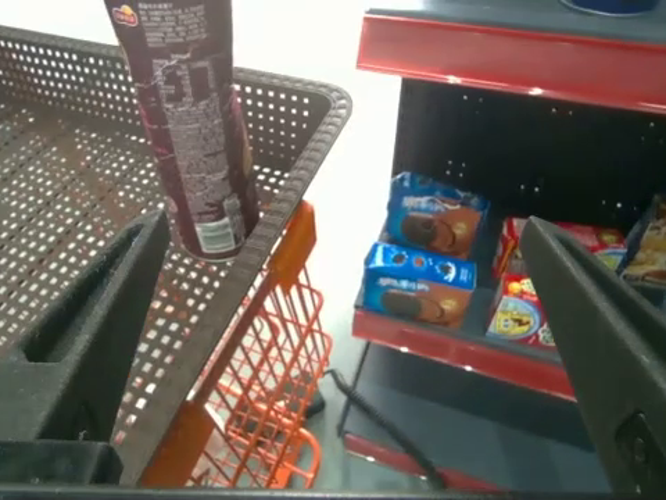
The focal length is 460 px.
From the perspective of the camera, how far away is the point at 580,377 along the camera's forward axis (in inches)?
4.05

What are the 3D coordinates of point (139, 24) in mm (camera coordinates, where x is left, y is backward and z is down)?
(88, -201, -103)

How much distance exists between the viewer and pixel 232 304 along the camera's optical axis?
0.238 meters

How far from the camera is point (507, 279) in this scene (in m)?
0.580

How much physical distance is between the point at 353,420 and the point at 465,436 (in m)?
0.229

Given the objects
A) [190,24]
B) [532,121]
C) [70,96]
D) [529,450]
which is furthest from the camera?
[529,450]

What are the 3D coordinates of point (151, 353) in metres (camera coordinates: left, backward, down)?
(0.128, -0.311, 0.073)

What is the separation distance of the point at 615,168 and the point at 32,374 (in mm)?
725

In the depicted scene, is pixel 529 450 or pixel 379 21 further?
pixel 529 450

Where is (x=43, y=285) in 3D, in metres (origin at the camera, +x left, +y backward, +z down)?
(0.228, -0.342, 0.028)

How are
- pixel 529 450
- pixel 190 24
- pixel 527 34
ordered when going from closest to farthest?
pixel 190 24 < pixel 527 34 < pixel 529 450

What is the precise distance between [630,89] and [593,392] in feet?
0.975

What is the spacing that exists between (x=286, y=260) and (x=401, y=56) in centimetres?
17.7

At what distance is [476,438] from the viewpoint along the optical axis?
925 millimetres

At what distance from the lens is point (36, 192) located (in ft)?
1.332

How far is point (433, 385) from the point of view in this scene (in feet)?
3.252

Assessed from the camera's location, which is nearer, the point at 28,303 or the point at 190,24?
the point at 190,24

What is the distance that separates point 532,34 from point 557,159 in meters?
0.381

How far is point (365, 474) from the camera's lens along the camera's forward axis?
93.0 cm

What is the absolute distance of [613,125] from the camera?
60.1 centimetres

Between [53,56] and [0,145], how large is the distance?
106 millimetres

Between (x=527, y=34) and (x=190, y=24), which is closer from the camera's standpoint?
(x=190, y=24)

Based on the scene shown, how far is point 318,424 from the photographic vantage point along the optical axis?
0.987 metres
